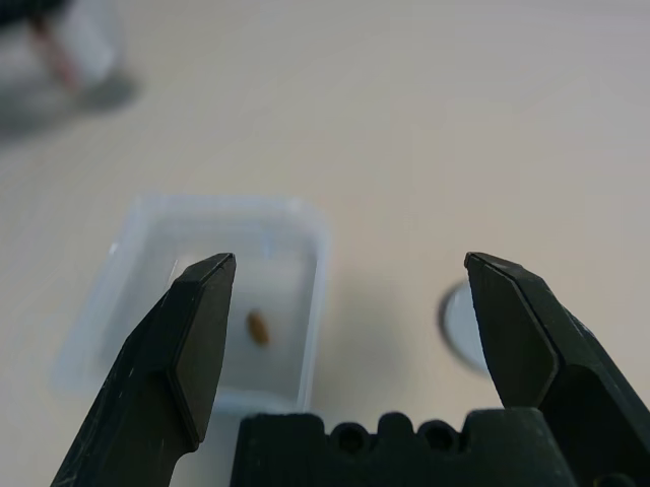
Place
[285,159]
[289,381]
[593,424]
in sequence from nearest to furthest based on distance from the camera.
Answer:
[593,424] → [289,381] → [285,159]

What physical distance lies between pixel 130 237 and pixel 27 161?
0.152 meters

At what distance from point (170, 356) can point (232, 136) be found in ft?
0.872

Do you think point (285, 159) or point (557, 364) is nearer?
point (557, 364)

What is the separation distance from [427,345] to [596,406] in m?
0.126

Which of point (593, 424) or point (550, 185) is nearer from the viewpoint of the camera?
point (593, 424)

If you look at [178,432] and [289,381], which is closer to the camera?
[178,432]

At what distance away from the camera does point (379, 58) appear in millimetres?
357

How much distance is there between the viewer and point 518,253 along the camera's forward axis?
0.220 meters

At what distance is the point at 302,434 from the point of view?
61 millimetres

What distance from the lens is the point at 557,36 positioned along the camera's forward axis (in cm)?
34.2

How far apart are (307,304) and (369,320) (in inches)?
1.35

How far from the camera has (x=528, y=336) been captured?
0.087m

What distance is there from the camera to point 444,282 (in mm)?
215

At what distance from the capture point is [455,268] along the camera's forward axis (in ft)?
0.720

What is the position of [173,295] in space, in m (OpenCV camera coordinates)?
(-0.033, 0.012, 0.091)

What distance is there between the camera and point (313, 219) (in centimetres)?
25.3

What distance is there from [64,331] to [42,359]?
18 mm

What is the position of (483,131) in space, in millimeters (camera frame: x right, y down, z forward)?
(117, -80, 283)

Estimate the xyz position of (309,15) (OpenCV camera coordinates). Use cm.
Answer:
(-1.1, -24.6, 42.9)

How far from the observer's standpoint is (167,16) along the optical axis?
47.8 centimetres

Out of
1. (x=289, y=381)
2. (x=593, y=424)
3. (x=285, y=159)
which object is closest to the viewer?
(x=593, y=424)

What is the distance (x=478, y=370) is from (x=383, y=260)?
0.076m
